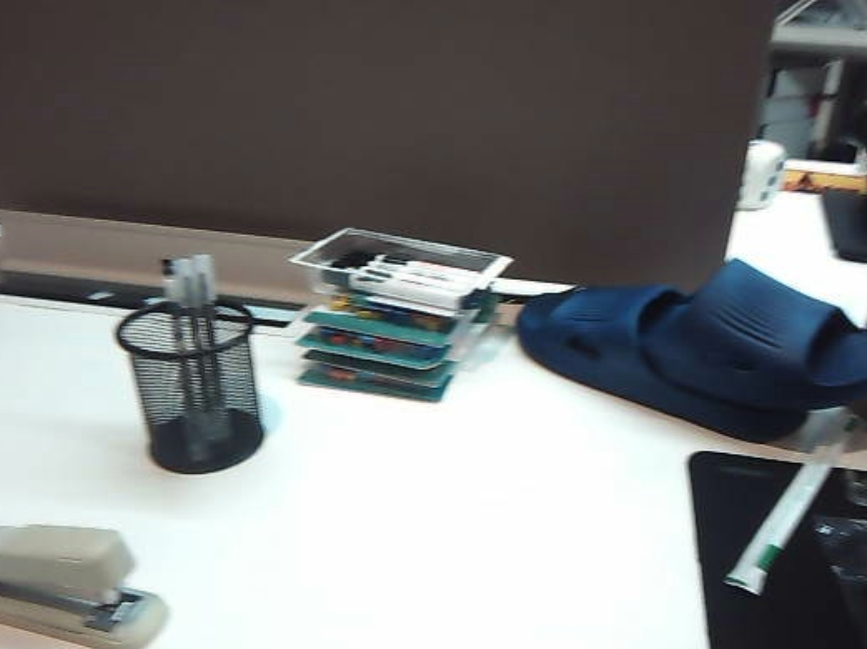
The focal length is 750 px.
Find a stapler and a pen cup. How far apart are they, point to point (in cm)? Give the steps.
Stapler: at (39, 578), depth ≈ 40.1 cm
Pen cup: at (190, 356), depth ≈ 49.6 cm
Offset across the image ≈ 12.9 cm
Depth offset = 49.6 − 40.1 = 9.5 cm
Total distance = √(offset across the image² + depth offset²) = √(12.9² + 9.5²) = 16.0 cm
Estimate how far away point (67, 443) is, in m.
0.564
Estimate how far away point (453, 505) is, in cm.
52.0
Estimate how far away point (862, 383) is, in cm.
54.9
